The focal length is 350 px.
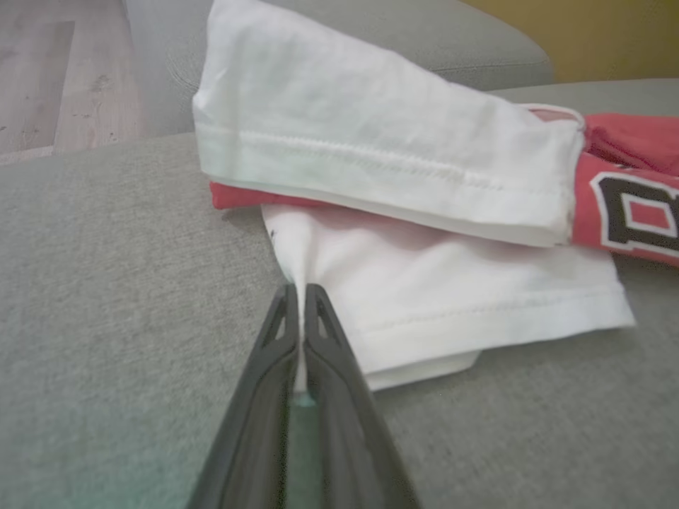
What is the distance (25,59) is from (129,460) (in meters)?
1.732

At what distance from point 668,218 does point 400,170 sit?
9.4 centimetres

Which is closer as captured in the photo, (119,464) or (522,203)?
(119,464)

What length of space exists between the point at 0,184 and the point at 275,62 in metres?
0.152

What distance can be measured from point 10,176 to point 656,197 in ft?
0.920

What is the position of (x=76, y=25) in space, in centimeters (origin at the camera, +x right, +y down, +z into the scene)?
(-118.1, -104.3, 143.6)

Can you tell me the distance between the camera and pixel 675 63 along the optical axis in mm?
542

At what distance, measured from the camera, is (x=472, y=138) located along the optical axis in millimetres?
125

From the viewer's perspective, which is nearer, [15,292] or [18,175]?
[15,292]

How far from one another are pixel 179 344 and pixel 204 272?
30 mm

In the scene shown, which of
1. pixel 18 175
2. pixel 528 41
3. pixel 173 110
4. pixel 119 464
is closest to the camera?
pixel 119 464

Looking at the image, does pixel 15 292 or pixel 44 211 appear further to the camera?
pixel 44 211

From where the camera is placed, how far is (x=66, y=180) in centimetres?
15.7

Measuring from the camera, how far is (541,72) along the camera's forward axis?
545mm

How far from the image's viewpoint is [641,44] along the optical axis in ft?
1.677

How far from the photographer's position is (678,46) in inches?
20.46

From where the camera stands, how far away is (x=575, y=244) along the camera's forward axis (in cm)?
13.3

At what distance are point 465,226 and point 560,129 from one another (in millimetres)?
50

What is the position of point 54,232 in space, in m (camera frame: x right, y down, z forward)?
(-0.118, -0.009, 0.130)

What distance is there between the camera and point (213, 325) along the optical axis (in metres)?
0.107

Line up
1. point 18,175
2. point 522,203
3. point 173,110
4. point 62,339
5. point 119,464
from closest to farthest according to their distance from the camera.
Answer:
1. point 119,464
2. point 62,339
3. point 522,203
4. point 18,175
5. point 173,110

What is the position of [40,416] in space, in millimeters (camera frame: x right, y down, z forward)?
(-81, 44, 82)

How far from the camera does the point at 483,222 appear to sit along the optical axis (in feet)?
0.399
